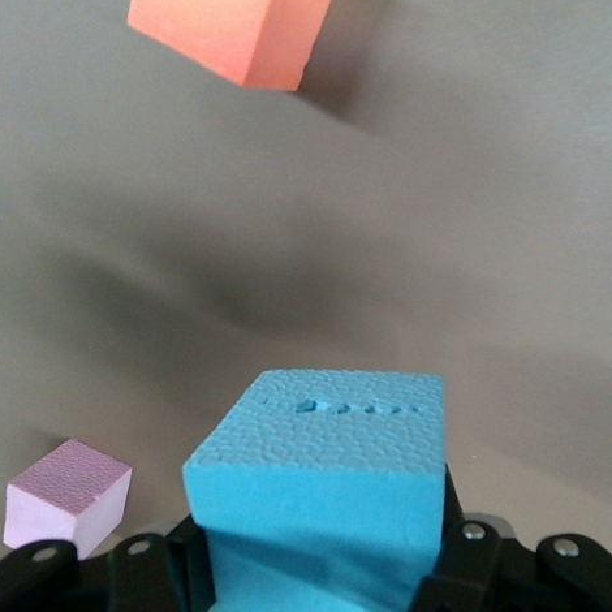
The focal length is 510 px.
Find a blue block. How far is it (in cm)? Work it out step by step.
Position in the image: (315, 485)
Opposite edges: (186, 490), (443, 490)
Apparent size = 443 - 186 = 257 px
Physical size ≈ 5.6 cm
Depth = focal length · physical size / apparent size = 510 · 5.6 / 257 = 11.1 cm
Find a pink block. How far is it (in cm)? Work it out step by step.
Position in the image: (70, 495)
Opposite edges: (8, 488), (124, 505)
Apparent size = √((124 - 8)² + (505 - 488)²) = 117 px
Physical size ≈ 8.5 cm
Depth = focal length · physical size / apparent size = 510 · 8.5 / 117 = 37.1 cm
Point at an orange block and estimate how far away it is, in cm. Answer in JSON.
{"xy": [253, 35], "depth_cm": 20.2}
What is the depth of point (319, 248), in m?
0.293
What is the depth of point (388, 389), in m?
0.145
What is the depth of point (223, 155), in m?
0.288
